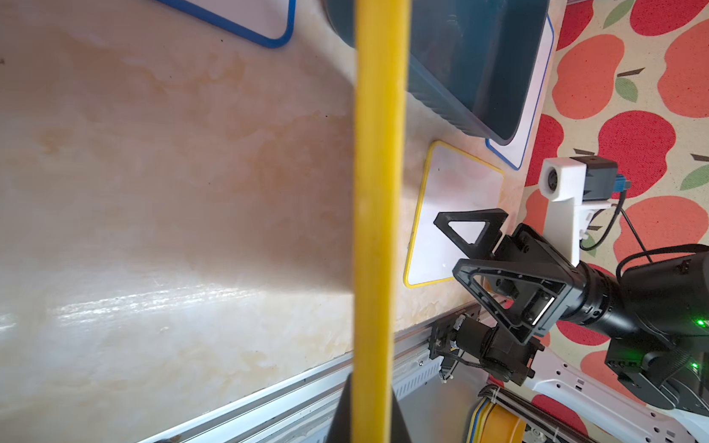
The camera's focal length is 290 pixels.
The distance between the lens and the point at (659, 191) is 580 mm.
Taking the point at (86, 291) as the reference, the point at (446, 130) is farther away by 225 mm.
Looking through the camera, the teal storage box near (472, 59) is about 412 mm away.
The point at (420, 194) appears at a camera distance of 398 mm.
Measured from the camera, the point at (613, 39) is 642 mm away.
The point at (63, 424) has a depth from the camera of 194 mm.
